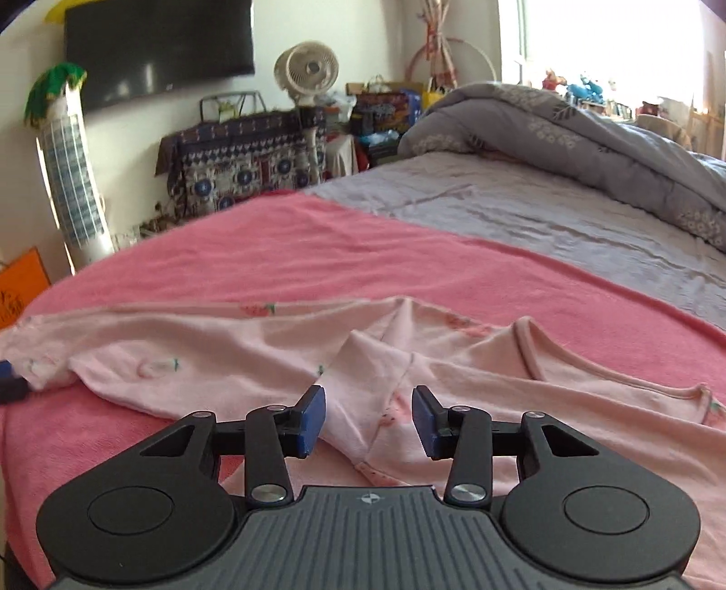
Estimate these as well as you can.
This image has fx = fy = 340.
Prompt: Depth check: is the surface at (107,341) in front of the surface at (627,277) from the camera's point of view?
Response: yes

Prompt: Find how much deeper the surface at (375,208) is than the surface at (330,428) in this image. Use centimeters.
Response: roughly 35 cm

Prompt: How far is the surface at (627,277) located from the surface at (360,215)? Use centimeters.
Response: roughly 38 cm

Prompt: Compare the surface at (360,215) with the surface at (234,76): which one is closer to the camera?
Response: the surface at (360,215)

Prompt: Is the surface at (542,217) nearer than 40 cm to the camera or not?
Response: no

